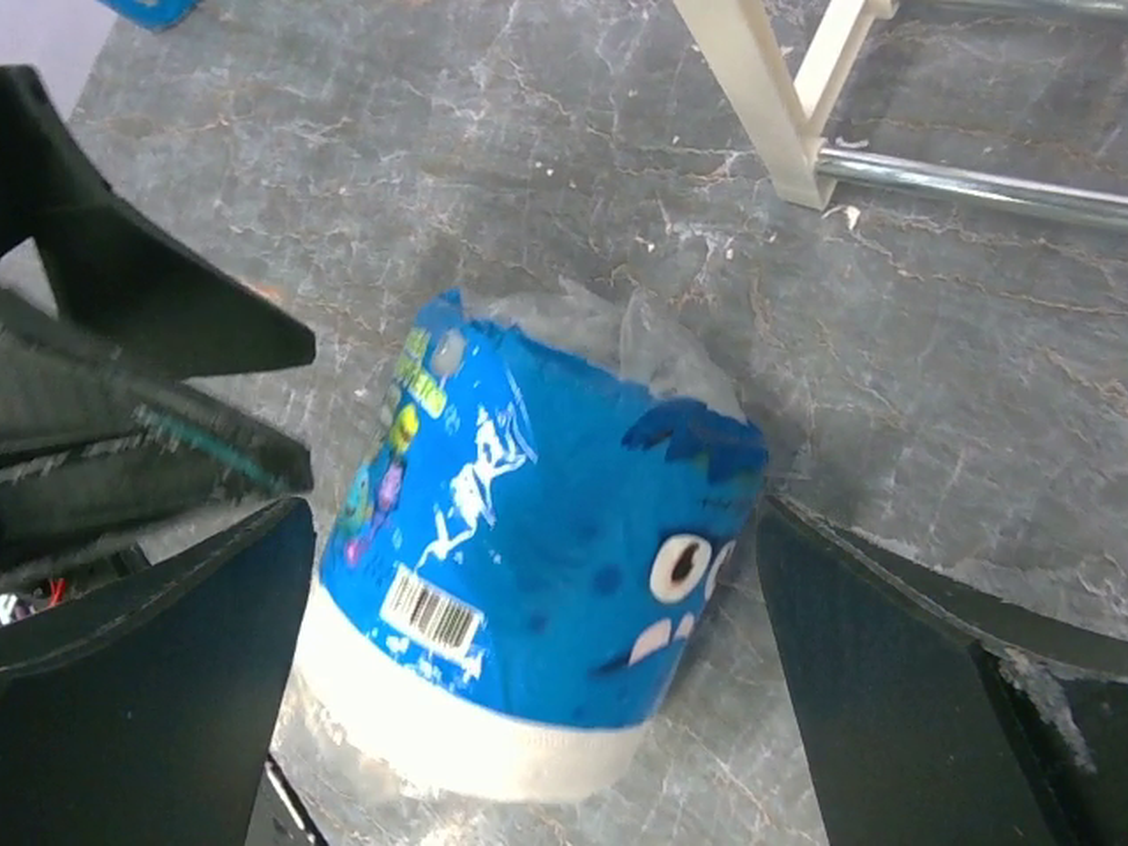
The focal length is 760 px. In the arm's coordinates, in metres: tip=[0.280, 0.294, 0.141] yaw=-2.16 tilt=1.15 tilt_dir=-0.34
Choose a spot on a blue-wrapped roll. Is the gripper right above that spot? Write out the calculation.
Blue-wrapped roll: pixel (538, 531)
Spot straight below the gripper: (616, 524)
Offset right in the picture: about -0.015 m
Offset up in the picture: about -0.001 m
Picture right, in the arm's axes = (cos(yaw), sin(yaw)) = (cos(-2.16), sin(-2.16)) = (-0.556, -0.831)
Picture up, in the arm's axes = (-sin(yaw), cos(yaw)) = (0.831, -0.556)
Move = offset right * picture right + offset up * picture up = -0.015 * (-0.556, -0.831) + (-0.001) * (0.831, -0.556) = (0.008, 0.013) m
New position = tip + move = (0.280, 0.294) + (0.008, 0.013) = (0.288, 0.307) m
Length of the move = sqrt(0.008^2 + 0.013^2) = 0.015 m
Lined up (within 0.02 m)? 0.015 < 0.02, so yes
